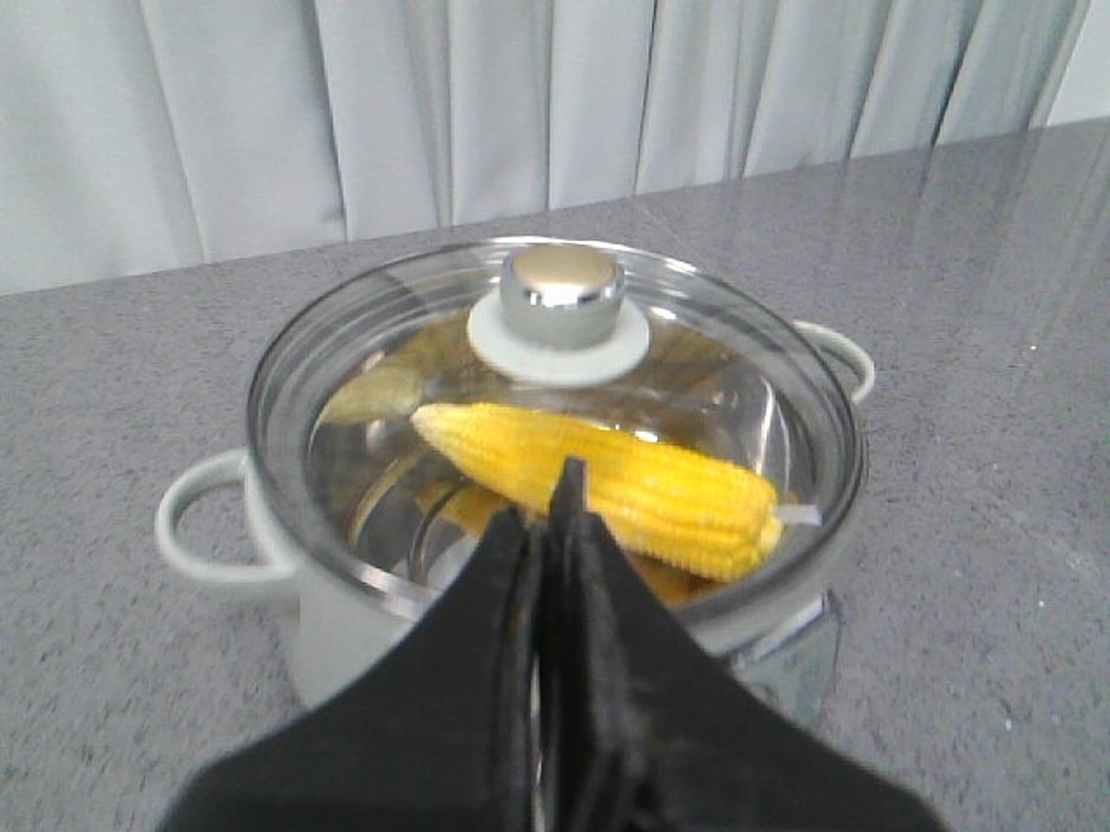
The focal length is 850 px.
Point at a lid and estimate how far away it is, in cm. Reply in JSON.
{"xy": [413, 399], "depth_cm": 43.1}
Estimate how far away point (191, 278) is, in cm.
69.3
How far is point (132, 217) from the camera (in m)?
0.666
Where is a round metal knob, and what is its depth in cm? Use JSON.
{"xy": [561, 290], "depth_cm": 29.9}
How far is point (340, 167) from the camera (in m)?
0.703
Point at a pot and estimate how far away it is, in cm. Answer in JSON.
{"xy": [642, 345], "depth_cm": 32.0}
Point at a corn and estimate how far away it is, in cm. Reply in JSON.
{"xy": [680, 507], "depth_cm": 36.0}
